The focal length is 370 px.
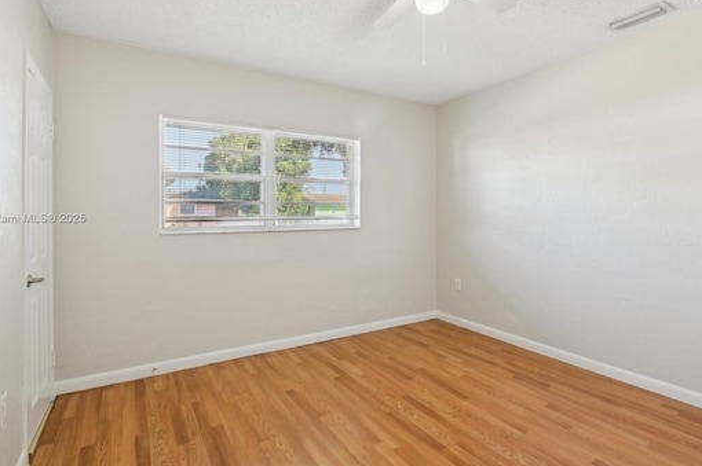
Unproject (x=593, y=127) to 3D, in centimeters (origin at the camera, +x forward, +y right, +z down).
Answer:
(295, 194, -85)

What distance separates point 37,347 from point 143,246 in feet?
3.04

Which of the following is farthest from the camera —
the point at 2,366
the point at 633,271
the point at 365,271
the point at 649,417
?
the point at 365,271

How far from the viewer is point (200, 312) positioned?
3108 mm

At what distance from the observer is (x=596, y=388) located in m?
2.73

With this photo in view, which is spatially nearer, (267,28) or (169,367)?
(267,28)

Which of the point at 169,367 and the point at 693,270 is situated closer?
the point at 693,270

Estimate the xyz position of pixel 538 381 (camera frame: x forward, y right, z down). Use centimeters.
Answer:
(283, 140, 111)

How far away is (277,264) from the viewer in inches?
136

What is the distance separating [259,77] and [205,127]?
675 mm

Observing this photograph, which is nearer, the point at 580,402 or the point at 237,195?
the point at 580,402

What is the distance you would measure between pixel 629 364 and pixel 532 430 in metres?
1.20

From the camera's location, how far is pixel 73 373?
2.66 m

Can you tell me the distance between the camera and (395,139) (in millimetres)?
4159

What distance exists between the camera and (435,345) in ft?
11.8

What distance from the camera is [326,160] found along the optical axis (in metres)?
3.76

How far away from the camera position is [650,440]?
2.10 m

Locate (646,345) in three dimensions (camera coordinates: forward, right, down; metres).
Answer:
(2.71, 2.12, 0.80)

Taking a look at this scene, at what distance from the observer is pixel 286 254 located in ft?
11.5

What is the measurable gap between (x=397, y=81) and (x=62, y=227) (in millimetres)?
3052

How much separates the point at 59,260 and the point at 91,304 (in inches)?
14.8

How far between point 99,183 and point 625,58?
401 centimetres

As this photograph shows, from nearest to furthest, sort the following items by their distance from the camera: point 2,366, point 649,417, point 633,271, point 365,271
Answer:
point 2,366 < point 649,417 < point 633,271 < point 365,271
